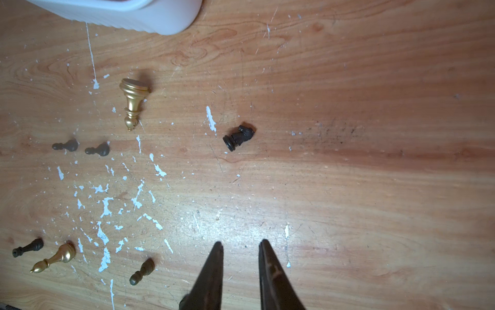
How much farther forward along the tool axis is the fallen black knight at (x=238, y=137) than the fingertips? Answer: I'd say 10.5 cm.
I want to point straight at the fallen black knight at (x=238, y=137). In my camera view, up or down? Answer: Shift up.
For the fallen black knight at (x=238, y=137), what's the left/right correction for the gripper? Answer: Probably 0.6 cm to the left.
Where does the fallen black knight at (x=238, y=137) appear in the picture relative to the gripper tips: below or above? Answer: In the picture, the fallen black knight at (x=238, y=137) is above the gripper tips.
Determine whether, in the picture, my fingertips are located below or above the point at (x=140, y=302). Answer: In the picture, the fingertips are above the point at (x=140, y=302).
